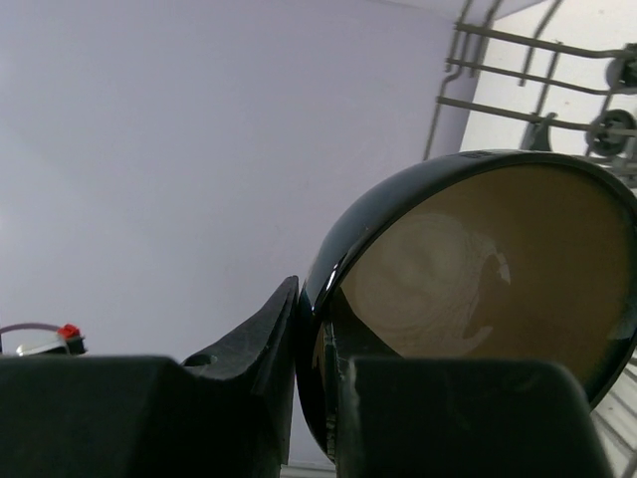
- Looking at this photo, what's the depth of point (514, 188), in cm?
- 14.0 cm
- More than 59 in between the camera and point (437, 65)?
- No
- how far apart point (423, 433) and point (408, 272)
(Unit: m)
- 0.131 m
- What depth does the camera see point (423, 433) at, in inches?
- 1.2 in
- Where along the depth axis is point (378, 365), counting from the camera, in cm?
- 3.3 cm
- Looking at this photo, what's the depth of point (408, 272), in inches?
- 6.2 in
